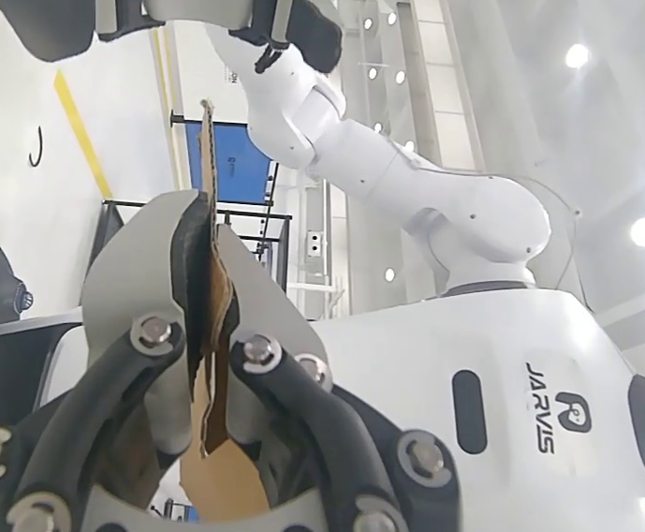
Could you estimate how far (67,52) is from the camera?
183 mm

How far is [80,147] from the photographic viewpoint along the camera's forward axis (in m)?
1.965

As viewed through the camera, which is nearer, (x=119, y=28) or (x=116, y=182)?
(x=119, y=28)

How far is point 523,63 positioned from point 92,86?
4730mm

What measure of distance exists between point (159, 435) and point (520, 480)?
0.401m

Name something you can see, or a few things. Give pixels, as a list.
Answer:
- brown sheet (212, 441)

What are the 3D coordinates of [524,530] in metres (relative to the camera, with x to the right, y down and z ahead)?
(0.160, 0.212, 0.411)

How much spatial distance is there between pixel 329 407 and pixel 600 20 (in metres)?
5.524

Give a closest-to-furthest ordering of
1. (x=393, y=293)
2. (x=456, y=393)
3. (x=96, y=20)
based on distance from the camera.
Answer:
(x=96, y=20)
(x=456, y=393)
(x=393, y=293)

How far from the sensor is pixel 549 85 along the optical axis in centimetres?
493.0

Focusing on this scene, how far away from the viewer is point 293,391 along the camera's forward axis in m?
0.081

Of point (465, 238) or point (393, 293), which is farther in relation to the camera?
point (393, 293)

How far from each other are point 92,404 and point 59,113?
2062 millimetres

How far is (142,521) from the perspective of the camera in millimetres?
62

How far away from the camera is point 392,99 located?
21.051 ft

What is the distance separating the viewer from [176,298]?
9.7cm

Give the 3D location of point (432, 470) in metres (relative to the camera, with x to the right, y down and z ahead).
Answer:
(0.016, 0.031, 0.076)

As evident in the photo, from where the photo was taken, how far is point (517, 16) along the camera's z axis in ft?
17.115
